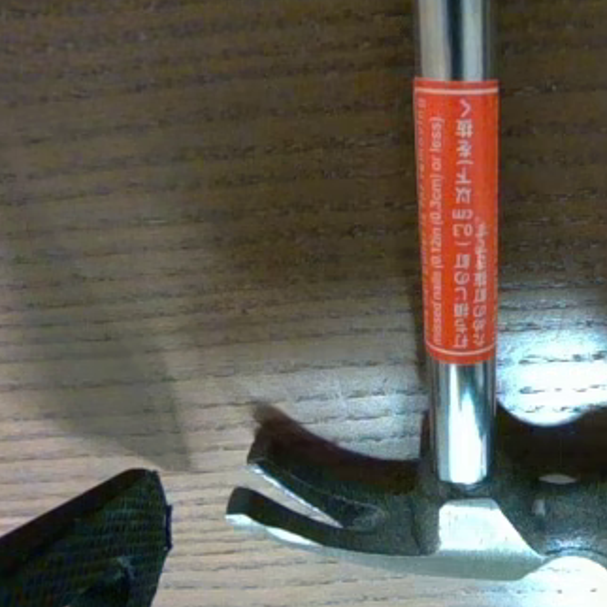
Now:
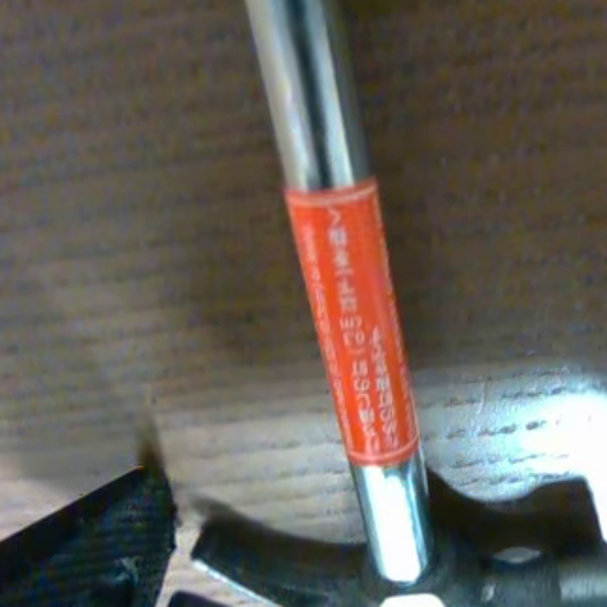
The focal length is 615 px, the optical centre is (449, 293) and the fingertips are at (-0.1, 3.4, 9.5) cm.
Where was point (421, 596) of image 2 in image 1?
[480, 500]
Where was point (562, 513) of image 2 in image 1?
[600, 442]
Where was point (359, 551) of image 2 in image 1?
[406, 468]
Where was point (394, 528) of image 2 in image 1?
[464, 429]
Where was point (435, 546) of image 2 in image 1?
[494, 455]
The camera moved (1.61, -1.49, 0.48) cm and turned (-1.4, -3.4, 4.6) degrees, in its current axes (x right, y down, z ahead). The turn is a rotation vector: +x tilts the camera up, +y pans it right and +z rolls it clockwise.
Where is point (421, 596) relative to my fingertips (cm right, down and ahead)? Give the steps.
Match in image 1: (480, 500)
Lens distortion: small
Without the rotation = (480, 500) rotated by (1.4, 3.4, -4.6) degrees = (532, 480)
Disparity in y = 480 - 596 = -116 px
Pixels from centre = 480 - 293 = 187 px
Depth = (focal length * move down - pixels from centre * move ahead) / disparity = (615 * (-1.49) - 187 * 0.48) / (-116) = (-916.35 - 89.76) / (-116) = -1006.11 / (-116) = 8.7 cm
Right of the camera = (x - centre x) * depth / focal length = (421 - 449) * 8.7 / 615 = -0.4 cm
Down from the camera = (y - centre y) * depth / focal length = (596 - 293) * 8.7 / 615 = 4.3 cm
Offset = (right, down, depth) - fingertips = (-0.4, 4.3, 8.7) - (-0.1, 3.4, 9.5) = (-0.3, 0.9, -0.8) cm
Would the fingertips close on that exact spot? yes
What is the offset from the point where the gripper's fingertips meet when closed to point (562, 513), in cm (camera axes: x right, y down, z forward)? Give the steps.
Match in image 1: (600, 442)
Lens distortion: small
Without the rotation = (600, 442) rotated by (1.4, 3.4, -4.6) degrees = (649, 414)
Disparity in y = 414 - 513 = -99 px
Pixels from centre = 414 - 293 = 121 px
Depth = (focal length * move down - pixels from centre * move ahead) / disparity = (615 * (-1.49) - 121 * 0.48) / (-99) = (-916.35 - 58.08) / (-99) = -974.43 / (-99) = 9.8 cm
Right of the camera = (x - centre x) * depth / focal length = (562 - 449) * 9.8 / 615 = 1.8 cm
Down from the camera = (y - centre y) * depth / focal length = (513 - 293) * 9.8 / 615 = 3.5 cm
Offset = (right, down, depth) - fingertips = (1.8, 3.5, 9.8) - (-0.1, 3.4, 9.5) = (1.9, 0.1, 0.3) cm
Would the fingertips close on that exact spot? yes
